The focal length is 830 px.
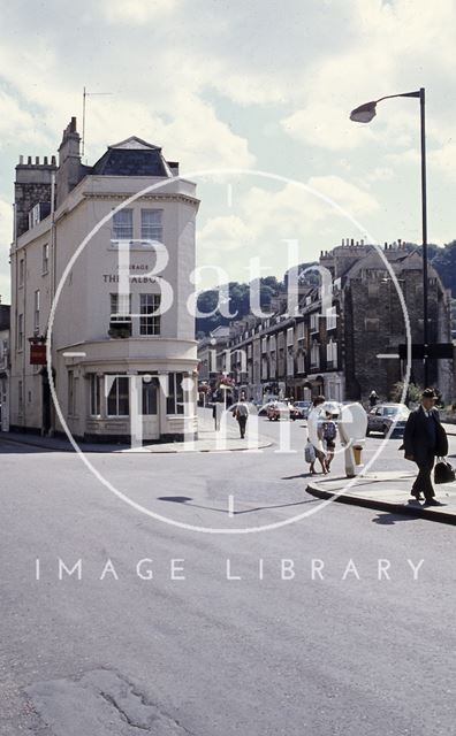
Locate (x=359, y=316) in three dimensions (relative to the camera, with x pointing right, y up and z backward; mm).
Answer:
(10493, 4078, -65688)

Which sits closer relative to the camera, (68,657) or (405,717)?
(405,717)

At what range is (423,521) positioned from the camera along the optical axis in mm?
12352

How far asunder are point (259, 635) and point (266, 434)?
116ft

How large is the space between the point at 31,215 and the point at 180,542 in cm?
4043

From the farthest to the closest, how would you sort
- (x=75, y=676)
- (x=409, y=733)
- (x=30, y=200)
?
(x=30, y=200) > (x=75, y=676) > (x=409, y=733)

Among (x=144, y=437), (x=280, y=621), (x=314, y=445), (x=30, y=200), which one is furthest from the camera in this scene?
(x=30, y=200)

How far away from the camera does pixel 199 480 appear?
19.1 meters

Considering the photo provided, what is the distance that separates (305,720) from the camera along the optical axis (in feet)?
15.4

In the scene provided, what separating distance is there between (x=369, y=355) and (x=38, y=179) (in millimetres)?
29997

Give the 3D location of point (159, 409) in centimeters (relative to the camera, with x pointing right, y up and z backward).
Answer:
(-285, -175, -3431)

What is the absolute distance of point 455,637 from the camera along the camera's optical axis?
6.29 metres

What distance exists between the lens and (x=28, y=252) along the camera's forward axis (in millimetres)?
46969

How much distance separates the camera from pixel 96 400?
35.2m

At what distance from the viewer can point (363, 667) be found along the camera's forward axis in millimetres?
5574

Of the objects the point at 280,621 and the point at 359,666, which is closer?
the point at 359,666

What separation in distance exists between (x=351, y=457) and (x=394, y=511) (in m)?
4.82

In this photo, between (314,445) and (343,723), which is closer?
(343,723)

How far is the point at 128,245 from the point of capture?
34875mm

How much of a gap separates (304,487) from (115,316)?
1952 centimetres

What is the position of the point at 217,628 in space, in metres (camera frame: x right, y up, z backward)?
(-0.09, -2.07, -6.56)

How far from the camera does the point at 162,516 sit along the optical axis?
12812 mm

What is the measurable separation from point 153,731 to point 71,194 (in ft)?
116
